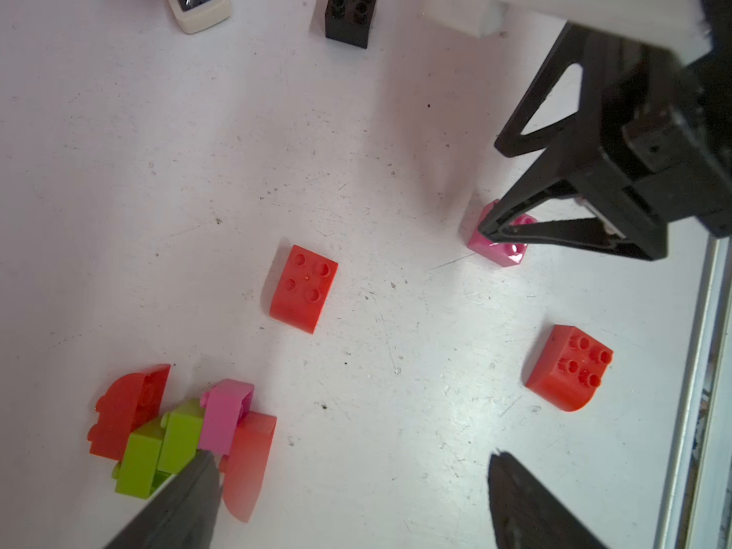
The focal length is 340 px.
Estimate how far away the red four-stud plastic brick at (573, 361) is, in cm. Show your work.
Actual span ≈ 4.9 cm
Edges: (553, 404), (587, 334)
Span in the image = sqrt((587 - 553)^2 + (404 - 334)^2) = 78 px
Depth = focal length * actual span / span in the image = 340 * 4.9 / 78 = 21.4 cm
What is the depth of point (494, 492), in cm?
9.1
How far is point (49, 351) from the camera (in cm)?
22.4
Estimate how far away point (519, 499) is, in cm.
7.8
